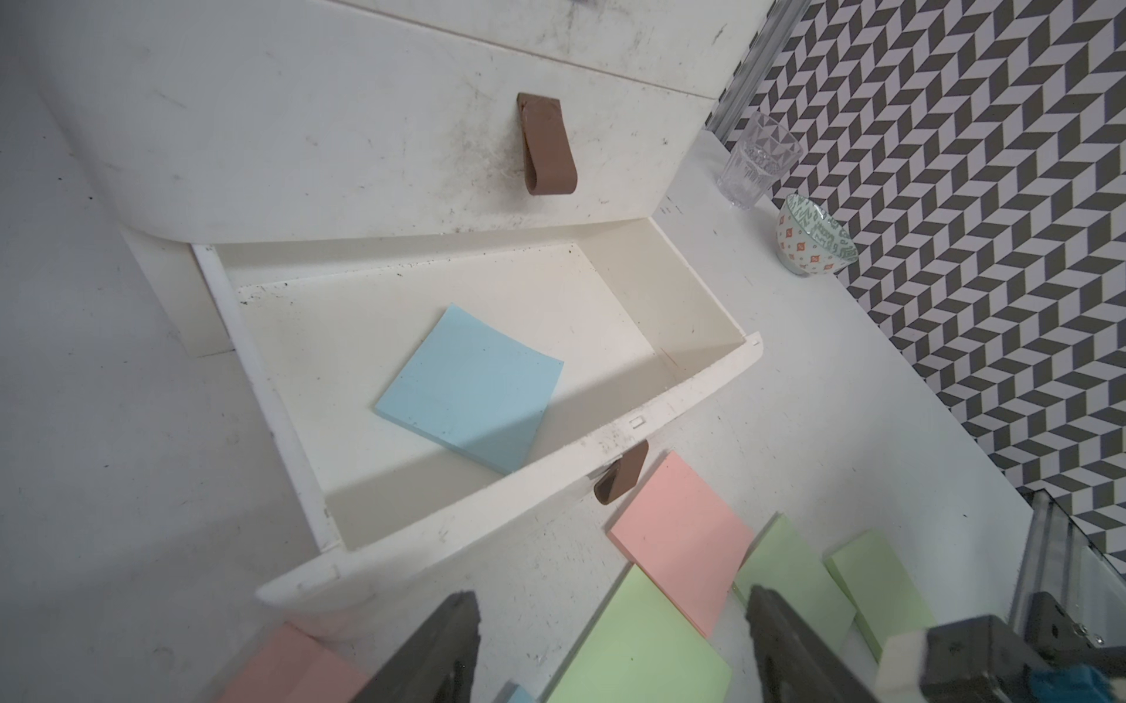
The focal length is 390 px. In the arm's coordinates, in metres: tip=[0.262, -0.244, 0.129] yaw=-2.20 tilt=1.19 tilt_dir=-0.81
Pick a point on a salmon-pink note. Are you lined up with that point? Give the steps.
Salmon-pink note: pixel (678, 531)
Spot straight below the gripper: (492, 652)
Error right in the image ≈ 0.105 m
Error up in the image ≈ 0.065 m
Image right, in the arm's axes = (cos(yaw), sin(yaw)) = (cos(-2.20), sin(-2.20)) = (-0.589, -0.808)
Image up, in the arm's axes = (-sin(yaw), cos(yaw)) = (0.808, -0.589)
Move = error right * image right + error up * image up = 0.105 * (-0.589, -0.808) + 0.065 * (0.808, -0.589) = (-0.009, -0.123) m
New position = tip + move = (0.262, -0.244) + (-0.009, -0.123) = (0.253, -0.367) m
Length of the move = sqrt((-0.009)^2 + (-0.123)^2) = 0.123 m
Lined up (within 0.02 m)? 0.123 >= 0.02, so no
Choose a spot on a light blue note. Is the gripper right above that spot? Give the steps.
Light blue note: pixel (471, 389)
Spot straight below the gripper: (492, 652)
Error right in the image ≈ -0.036 m
Error up in the image ≈ 0.119 m
Image right, in the arm's axes = (cos(yaw), sin(yaw)) = (cos(-2.20), sin(-2.20)) = (-0.589, -0.808)
Image up, in the arm's axes = (-sin(yaw), cos(yaw)) = (0.808, -0.589)
Move = error right * image right + error up * image up = -0.036 * (-0.589, -0.808) + 0.119 * (0.808, -0.589) = (0.117, -0.041) m
New position = tip + move = (0.262, -0.244) + (0.117, -0.041) = (0.379, -0.285) m
Length of the move = sqrt(0.117^2 + (-0.041)^2) = 0.124 m
Lined up (within 0.02 m)? 0.124 >= 0.02, so no
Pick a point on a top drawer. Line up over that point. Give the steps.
Top drawer: pixel (678, 45)
Spot straight below the gripper: (492, 652)
Error right in the image ≈ 0.011 m
Error up in the image ≈ 0.207 m
Image right, in the arm's axes = (cos(yaw), sin(yaw)) = (cos(-2.20), sin(-2.20)) = (-0.589, -0.808)
Image up, in the arm's axes = (-sin(yaw), cos(yaw)) = (0.808, -0.589)
Move = error right * image right + error up * image up = 0.011 * (-0.589, -0.808) + 0.207 * (0.808, -0.589) = (0.161, -0.131) m
New position = tip + move = (0.262, -0.244) + (0.161, -0.131) = (0.423, -0.375) m
Length of the move = sqrt(0.161^2 + (-0.131)^2) = 0.208 m
Lined up before the move (within 0.02 m)? 0.208 >= 0.02, so no
